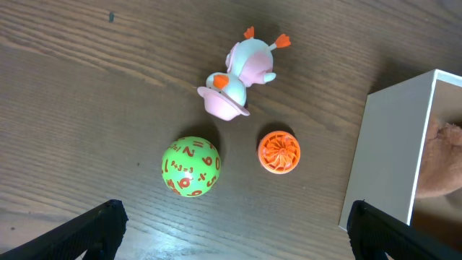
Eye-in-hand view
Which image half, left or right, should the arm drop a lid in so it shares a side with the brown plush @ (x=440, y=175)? right
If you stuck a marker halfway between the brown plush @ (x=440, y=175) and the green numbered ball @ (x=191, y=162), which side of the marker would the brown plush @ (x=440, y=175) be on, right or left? right
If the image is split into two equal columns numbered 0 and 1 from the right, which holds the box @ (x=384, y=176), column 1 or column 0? column 0
